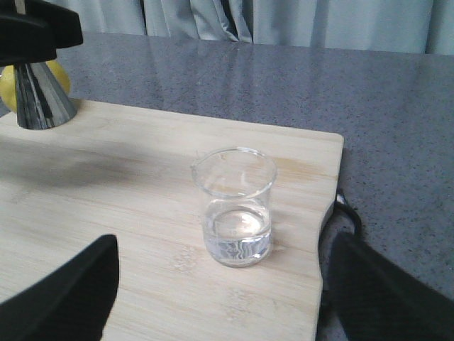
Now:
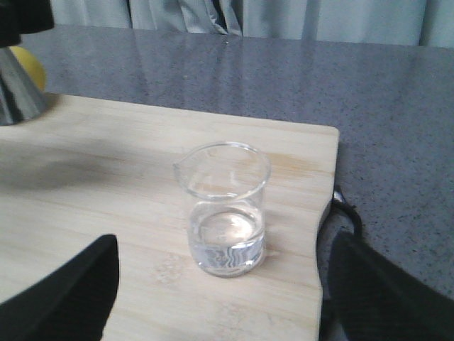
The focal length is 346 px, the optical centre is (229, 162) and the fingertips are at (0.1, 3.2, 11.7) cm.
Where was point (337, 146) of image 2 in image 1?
[341, 152]
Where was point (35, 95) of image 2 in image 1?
[66, 103]
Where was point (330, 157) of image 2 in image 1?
[334, 162]
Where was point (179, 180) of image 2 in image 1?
[196, 180]
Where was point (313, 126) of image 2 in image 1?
[319, 133]
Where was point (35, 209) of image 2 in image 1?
[65, 204]
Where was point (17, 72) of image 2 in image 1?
[51, 82]
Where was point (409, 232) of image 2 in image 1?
[406, 233]
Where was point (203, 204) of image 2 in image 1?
[217, 202]
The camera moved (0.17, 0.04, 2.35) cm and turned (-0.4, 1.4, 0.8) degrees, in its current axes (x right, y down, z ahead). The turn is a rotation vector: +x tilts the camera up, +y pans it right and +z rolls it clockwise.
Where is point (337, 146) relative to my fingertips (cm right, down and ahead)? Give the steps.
Match in image 1: (341, 152)
Lens distortion: small
With the camera's turn undone = (341, 152) rotated by (0.4, -1.4, -0.8) degrees = (332, 148)
Shift in x = 332 - 337 = -5 px, too small to triangulate
Depth ≈ 29.5 cm
Right of the camera = (x - centre x) · depth / focal length = (337 - 229) · 29.5 / 346 = 9.2 cm
Down from the camera = (y - centre y) · depth / focal length = (146 - 162) · 29.5 / 346 = -1.4 cm
Offset = (right, down, depth) - fingertips = (9.2, -1.4, 29.5) - (0.1, 3.2, 11.7) = (9.1, -4.6, 17.8) cm
Between the fingers? no
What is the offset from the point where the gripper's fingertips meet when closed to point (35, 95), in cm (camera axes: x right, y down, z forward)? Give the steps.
Match in image 1: (66, 103)
Lens distortion: small, but the point shifts too little to triangulate reliably
Depth ≈ 23.3 cm
Right of the camera ≈ -12.9 cm
Down from the camera ≈ -4.5 cm
Offset = (right, down, depth) - fingertips = (-12.9, -4.5, 23.3) - (0.1, 3.2, 11.7) = (-13.0, -7.7, 11.6) cm
Between the fingers? no
